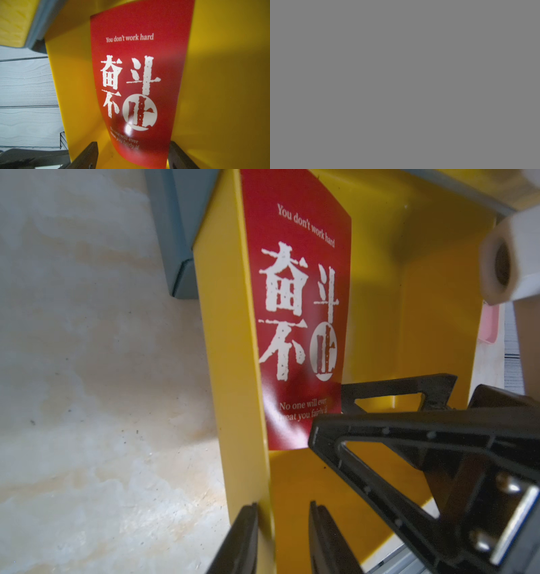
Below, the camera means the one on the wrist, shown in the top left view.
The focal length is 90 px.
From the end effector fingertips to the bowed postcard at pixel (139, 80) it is 6 cm.
